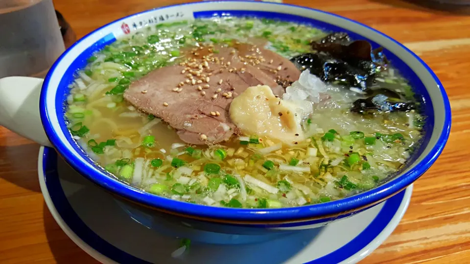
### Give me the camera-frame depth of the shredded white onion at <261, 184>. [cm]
19.8

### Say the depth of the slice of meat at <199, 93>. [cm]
25.1

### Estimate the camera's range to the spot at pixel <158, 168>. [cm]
20.3

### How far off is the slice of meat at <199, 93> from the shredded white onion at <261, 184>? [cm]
7.4

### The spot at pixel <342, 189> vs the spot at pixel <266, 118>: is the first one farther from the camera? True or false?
False

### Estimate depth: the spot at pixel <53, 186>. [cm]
21.6

